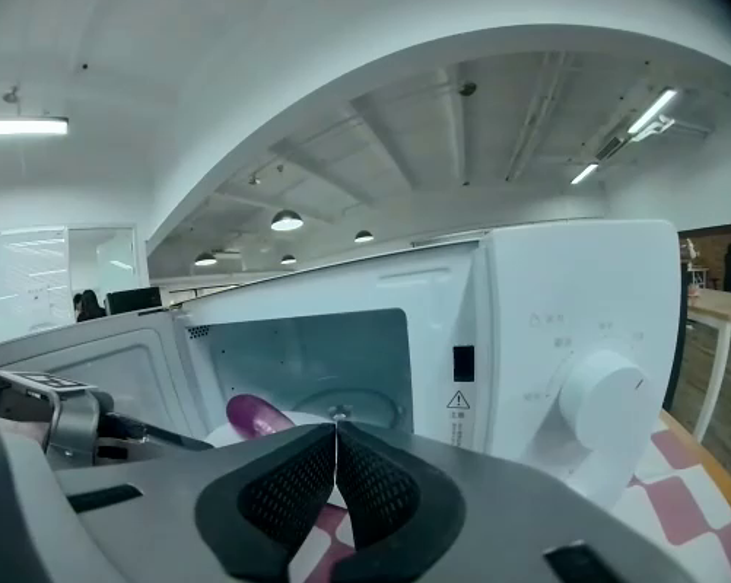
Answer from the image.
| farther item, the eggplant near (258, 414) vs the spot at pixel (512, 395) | eggplant near (258, 414) |
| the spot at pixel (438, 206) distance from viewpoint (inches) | 191.5 |
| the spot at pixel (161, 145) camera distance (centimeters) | 200.6 |
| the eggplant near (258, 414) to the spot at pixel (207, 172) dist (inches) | 84.9 |
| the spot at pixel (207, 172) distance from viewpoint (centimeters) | 152.1 |
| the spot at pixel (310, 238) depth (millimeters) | 5837 |
